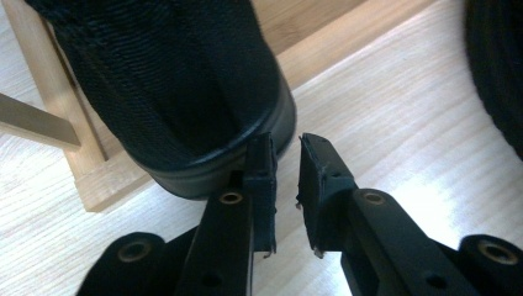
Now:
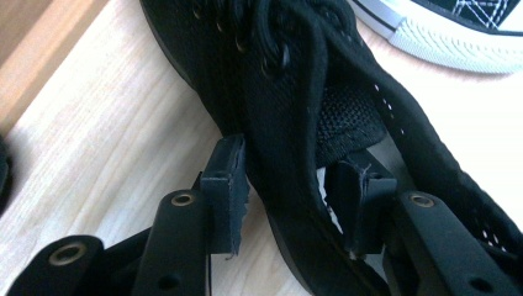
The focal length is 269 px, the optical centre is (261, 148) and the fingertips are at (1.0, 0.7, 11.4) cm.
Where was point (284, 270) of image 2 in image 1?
out of view
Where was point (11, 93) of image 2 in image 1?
[311, 60]
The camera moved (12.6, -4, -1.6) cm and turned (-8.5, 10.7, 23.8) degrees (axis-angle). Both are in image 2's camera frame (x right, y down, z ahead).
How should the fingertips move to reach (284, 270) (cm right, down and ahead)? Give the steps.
In image 1: out of view, so can't triangulate
Depth ≈ 16.7 cm
Right of the camera = (x - centre x) × depth / focal length = (284 - 261) × 16.7 / 269 = 1.4 cm
Down from the camera = (y - centre y) × depth / focal length = (270 - 148) × 16.7 / 269 = 7.6 cm
From the fingertips = (right, down, depth) - fingertips = (1.4, 7.6, 16.7) - (1.0, 0.7, 11.4) = (0.4, 6.9, 5.3) cm
Between the fingers? no
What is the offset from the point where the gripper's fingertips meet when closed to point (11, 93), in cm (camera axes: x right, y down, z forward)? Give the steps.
In image 1: (311, 60)
Lens distortion: small
Without the rotation = (311, 60) rotated by (8.5, -10.7, -23.8) degrees = (213, 11)
Parallax in x = 213 - 11 = 202 px
Pixels from centre = 213 - 261 = -48 px
Depth = (focal length × move right - pixels from centre × move ahead) / parallax = (269 × 12.6 - (-48) × (-1.6)) / 202 = (3389.4 - 76.8) / 202 = 3312.6 / 202 = 16.4 cm
Right of the camera ≈ -15.4 cm
Down from the camera ≈ -3.4 cm
From the fingertips = (right, down, depth) - fingertips = (-15.4, -3.4, 16.4) - (1.0, 0.7, 11.4) = (-16.4, -4.1, 5.0) cm
Between the fingers? no
